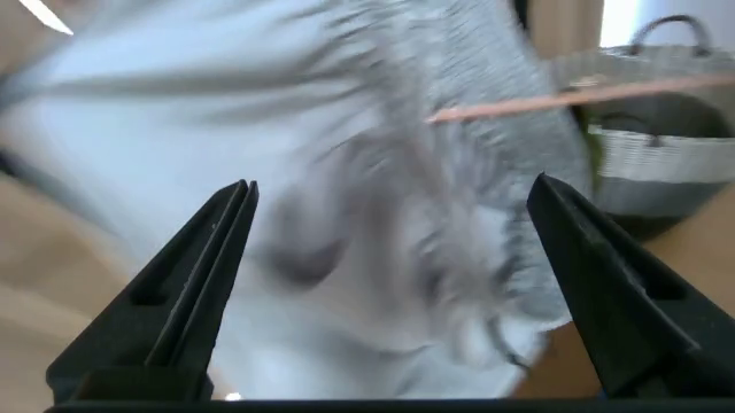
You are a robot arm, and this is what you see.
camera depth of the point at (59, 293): 69 cm.
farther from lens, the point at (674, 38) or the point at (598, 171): The point at (674, 38).
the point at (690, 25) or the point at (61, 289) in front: The point at (61, 289).
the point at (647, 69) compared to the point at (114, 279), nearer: The point at (114, 279).
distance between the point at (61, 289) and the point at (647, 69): 137 cm.
